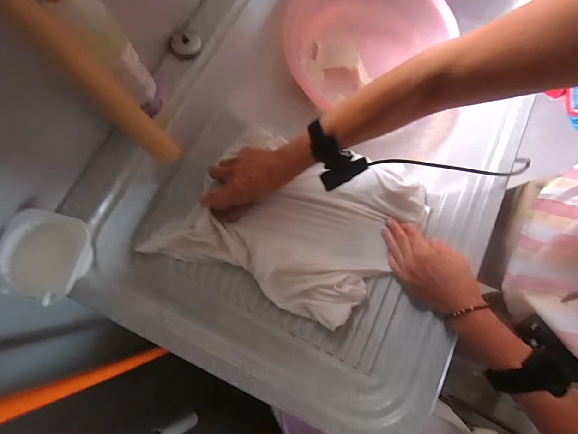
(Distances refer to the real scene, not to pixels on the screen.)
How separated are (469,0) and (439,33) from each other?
8.7 centimetres

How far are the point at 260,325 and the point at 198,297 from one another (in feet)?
0.351

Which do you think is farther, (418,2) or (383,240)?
(418,2)

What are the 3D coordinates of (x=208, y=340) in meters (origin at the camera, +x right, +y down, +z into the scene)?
(-0.104, 0.159, 0.365)

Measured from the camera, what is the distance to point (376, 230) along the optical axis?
0.445m

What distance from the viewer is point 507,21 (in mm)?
206

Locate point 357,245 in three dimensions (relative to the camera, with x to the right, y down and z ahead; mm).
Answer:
(106, 45, 437)

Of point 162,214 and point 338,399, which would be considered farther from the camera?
point 162,214

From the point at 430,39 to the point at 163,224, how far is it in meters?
0.704

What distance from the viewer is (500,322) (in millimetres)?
317

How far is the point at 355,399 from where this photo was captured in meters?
0.365

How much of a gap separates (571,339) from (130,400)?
0.861 m

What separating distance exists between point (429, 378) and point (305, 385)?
0.160m

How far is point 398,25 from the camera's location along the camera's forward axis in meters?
0.651

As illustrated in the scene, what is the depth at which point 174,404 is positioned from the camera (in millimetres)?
749

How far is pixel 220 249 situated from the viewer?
452mm

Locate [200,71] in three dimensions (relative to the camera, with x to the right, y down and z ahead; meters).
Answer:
(-0.146, -0.241, 0.468)

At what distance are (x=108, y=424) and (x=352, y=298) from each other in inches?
24.77

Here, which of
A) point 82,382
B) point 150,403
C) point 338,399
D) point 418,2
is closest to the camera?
point 338,399

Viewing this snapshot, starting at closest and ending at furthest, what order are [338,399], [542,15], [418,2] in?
[542,15] < [338,399] < [418,2]

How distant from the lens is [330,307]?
1.315 ft

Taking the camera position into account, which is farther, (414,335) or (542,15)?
(414,335)

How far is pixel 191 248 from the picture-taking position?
1.510 ft
